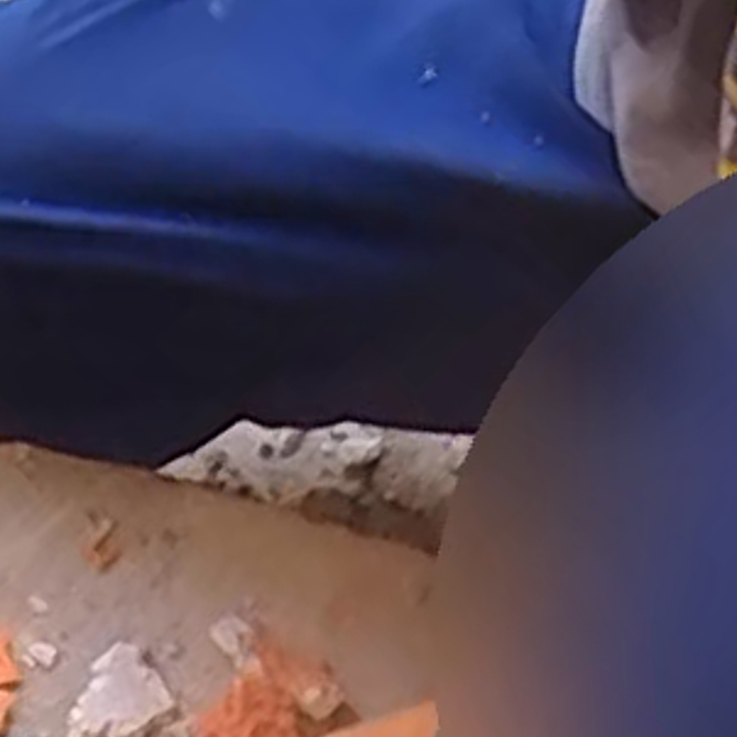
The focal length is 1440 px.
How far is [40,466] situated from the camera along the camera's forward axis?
2.093ft

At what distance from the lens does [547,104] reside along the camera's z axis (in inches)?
19.93

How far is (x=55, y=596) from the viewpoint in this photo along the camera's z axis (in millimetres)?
615

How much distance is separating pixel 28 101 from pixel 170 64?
57mm

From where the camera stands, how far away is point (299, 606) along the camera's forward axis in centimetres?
62.2

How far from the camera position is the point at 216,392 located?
0.592 meters

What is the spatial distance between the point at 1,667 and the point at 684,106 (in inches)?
14.50

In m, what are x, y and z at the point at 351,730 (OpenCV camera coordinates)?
(-0.007, 0.146, 0.581)

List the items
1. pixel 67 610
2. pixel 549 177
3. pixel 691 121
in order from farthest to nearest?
pixel 67 610
pixel 549 177
pixel 691 121

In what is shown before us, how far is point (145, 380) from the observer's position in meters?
0.585

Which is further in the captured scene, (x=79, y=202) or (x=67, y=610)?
(x=67, y=610)

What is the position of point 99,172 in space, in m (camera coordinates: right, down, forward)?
(-0.100, -0.073, 0.531)

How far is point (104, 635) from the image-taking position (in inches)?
24.10

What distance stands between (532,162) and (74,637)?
0.282m

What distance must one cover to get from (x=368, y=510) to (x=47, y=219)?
0.321 metres

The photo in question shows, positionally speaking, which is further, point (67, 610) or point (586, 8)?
point (67, 610)

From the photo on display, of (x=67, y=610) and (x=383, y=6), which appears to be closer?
(x=383, y=6)

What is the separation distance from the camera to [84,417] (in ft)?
1.931

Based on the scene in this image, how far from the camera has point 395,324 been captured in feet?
1.929

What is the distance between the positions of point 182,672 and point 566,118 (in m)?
0.278

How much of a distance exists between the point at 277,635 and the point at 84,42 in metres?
0.258

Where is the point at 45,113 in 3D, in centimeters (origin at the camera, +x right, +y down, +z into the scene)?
(-12.3, -9.7, 54.4)

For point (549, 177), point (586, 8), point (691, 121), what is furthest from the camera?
point (586, 8)
